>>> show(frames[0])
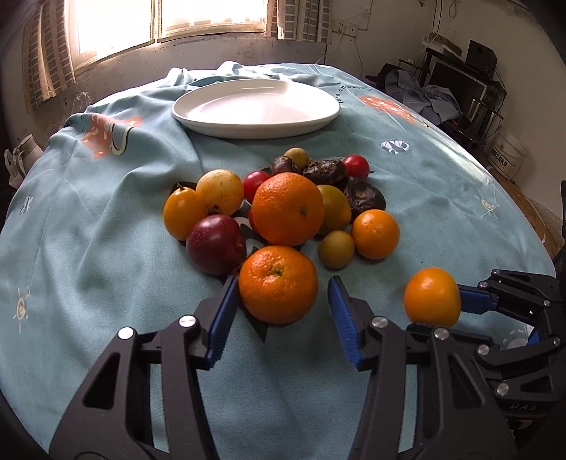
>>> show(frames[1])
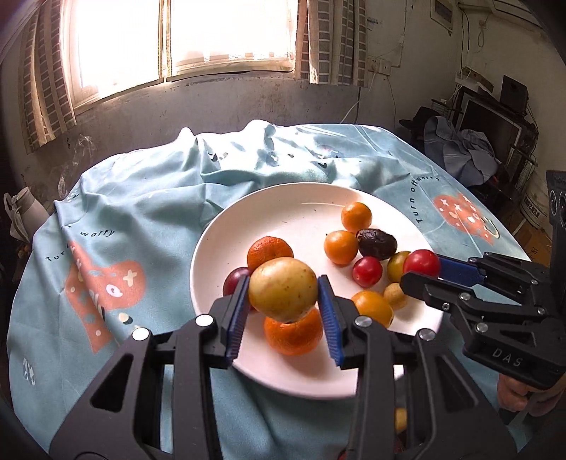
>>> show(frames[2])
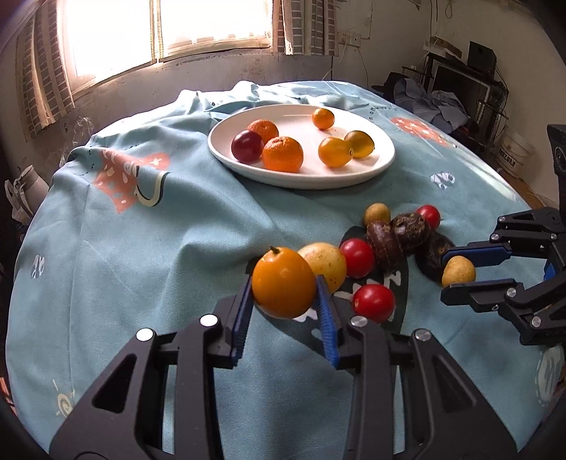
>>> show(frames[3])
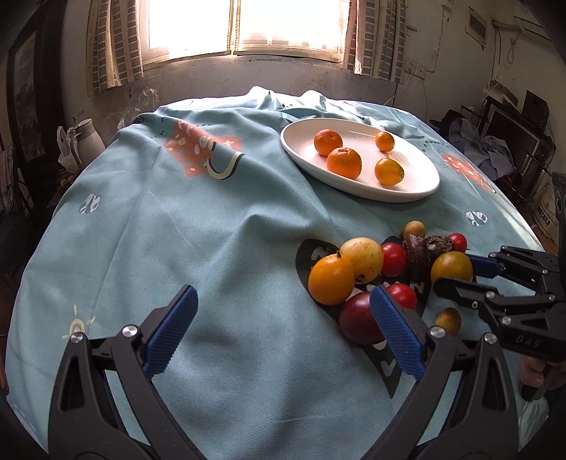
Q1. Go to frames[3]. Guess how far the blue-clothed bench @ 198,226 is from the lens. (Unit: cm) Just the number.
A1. 19.9

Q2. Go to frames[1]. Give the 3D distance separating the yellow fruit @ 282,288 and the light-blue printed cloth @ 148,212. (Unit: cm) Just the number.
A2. 20.8

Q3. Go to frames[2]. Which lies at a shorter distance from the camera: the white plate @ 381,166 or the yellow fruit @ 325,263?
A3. yellow fruit

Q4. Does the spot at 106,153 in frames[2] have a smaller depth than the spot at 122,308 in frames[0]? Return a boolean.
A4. False

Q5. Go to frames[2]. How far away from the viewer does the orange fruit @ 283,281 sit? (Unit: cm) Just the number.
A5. 9.9

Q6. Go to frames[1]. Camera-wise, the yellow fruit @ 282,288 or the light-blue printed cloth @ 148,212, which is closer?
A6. yellow fruit

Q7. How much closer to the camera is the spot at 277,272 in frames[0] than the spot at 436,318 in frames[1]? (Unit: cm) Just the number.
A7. 3.7

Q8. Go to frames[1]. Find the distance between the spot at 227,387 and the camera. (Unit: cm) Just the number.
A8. 12.3

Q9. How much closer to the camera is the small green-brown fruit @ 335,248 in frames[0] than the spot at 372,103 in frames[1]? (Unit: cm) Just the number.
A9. 81.7

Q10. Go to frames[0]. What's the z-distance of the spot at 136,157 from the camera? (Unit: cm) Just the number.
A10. 20.8

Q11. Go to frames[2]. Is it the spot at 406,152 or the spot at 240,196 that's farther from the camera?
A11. spot at 406,152

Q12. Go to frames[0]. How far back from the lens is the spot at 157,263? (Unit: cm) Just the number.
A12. 13.6

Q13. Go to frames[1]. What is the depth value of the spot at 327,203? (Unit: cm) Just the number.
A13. 28.5

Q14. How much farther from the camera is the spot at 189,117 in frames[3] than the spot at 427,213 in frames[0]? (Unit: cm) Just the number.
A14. 20.1

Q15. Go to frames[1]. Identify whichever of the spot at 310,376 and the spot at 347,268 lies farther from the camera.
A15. spot at 347,268

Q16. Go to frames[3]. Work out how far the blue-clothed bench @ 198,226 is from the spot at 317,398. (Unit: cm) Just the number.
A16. 17.8

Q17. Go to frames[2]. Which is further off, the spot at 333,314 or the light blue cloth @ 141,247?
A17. light blue cloth @ 141,247

